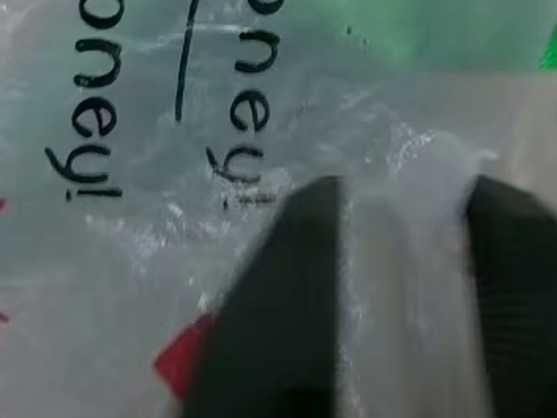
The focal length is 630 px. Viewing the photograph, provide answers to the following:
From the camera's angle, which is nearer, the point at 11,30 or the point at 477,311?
the point at 477,311

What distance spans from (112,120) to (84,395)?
0.160ft

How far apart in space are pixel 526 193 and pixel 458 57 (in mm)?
33

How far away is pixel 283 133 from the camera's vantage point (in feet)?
0.377

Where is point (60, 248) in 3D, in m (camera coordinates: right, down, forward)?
(-0.040, 0.007, 0.121)

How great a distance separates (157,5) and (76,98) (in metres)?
0.022

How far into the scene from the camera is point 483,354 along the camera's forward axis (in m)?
0.080

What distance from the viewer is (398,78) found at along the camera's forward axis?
11.2 cm

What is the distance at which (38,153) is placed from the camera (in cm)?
11.8

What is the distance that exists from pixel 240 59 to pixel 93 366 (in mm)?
61

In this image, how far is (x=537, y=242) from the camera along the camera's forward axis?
78 mm

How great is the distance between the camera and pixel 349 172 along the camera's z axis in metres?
0.112

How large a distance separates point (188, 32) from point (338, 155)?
3.6cm

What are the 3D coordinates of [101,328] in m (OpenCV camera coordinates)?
(-0.031, 0.021, 0.117)

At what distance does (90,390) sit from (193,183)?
4.0 centimetres

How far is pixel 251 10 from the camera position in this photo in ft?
0.370

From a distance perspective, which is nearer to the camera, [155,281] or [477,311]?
[477,311]

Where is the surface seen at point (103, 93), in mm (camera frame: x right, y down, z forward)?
(-32, -21, 115)

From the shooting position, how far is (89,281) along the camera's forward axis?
0.119 metres

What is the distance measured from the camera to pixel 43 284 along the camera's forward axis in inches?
4.75
